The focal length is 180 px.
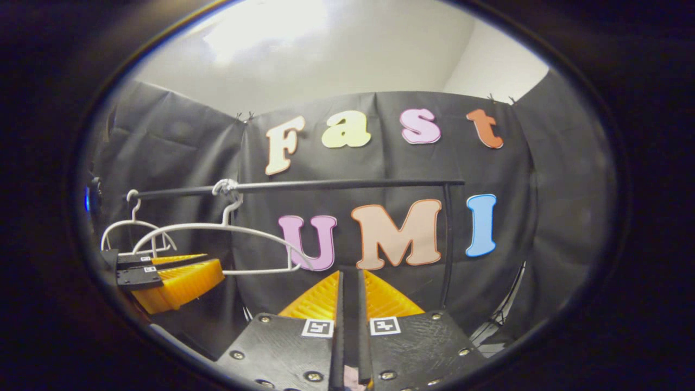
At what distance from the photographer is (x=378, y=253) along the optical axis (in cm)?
64.3

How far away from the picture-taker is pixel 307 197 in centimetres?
75.8

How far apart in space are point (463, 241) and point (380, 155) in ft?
1.85

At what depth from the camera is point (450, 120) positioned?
704 mm

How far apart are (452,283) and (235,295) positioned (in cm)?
109.5

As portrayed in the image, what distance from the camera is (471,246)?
55.6cm

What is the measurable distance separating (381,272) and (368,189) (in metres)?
0.39

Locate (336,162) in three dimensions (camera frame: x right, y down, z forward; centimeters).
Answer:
(-5.9, -19.9, 77.7)

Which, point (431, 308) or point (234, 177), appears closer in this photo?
point (431, 308)

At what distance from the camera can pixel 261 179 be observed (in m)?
0.86

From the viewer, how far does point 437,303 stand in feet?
1.77

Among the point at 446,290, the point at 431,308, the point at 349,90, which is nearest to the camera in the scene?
the point at 446,290

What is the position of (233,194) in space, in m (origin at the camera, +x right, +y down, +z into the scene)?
(-0.215, -0.012, 0.264)

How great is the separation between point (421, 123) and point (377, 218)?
591 millimetres

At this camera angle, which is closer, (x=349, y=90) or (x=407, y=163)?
(x=407, y=163)

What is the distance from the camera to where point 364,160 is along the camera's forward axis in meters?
0.75

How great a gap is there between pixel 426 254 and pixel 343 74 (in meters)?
1.73

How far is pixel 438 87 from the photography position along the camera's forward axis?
1.37m

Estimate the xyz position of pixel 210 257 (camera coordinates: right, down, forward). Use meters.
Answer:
(-0.682, 0.319, 0.587)

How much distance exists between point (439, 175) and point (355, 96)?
730mm

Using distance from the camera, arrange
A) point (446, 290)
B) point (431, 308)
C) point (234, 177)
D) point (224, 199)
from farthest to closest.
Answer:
point (234, 177), point (224, 199), point (431, 308), point (446, 290)

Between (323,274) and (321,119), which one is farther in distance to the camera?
(321,119)

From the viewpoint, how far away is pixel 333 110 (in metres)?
0.88
